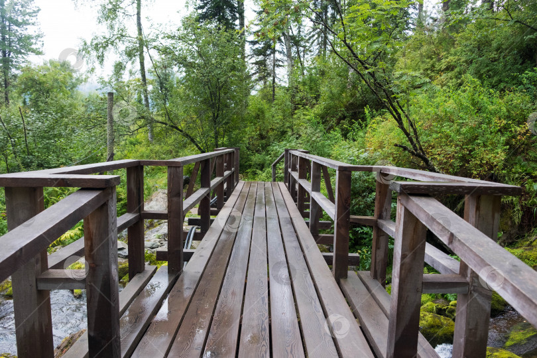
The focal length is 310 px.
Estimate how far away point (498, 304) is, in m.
4.043
